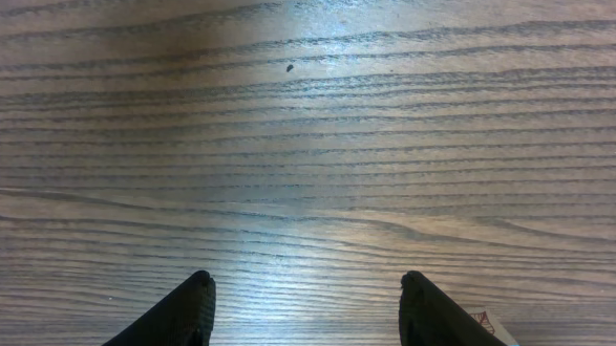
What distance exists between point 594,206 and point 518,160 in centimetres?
6.3

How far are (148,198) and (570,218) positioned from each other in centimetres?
23.1

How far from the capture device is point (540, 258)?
206 mm

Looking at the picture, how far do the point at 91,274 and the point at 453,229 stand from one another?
0.19m

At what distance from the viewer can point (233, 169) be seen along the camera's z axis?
15.9 centimetres

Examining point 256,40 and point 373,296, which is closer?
point 256,40

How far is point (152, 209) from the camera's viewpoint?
0.16 meters

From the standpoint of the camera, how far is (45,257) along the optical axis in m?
0.16

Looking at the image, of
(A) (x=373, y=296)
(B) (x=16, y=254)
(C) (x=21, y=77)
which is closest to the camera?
(C) (x=21, y=77)

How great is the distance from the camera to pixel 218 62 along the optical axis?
14.1cm

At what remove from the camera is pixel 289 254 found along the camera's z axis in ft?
0.59

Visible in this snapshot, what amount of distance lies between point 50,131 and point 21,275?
77mm

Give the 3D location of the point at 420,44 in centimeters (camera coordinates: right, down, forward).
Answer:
(5.0, -5.7, 15.1)

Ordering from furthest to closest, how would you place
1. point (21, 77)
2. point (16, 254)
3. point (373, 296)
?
1. point (373, 296)
2. point (16, 254)
3. point (21, 77)

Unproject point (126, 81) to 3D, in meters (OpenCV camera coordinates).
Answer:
(-0.075, -0.038, 0.138)

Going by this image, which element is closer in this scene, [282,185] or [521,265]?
[282,185]

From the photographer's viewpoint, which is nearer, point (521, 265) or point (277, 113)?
point (277, 113)

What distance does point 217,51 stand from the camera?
140mm

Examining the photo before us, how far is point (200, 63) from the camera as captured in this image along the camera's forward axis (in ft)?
0.46

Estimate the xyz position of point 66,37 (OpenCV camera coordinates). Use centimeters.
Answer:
(-9.4, -5.3, 13.0)

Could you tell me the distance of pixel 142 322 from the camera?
6.5cm

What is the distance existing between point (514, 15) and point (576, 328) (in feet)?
0.71

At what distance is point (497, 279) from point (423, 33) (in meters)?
0.15
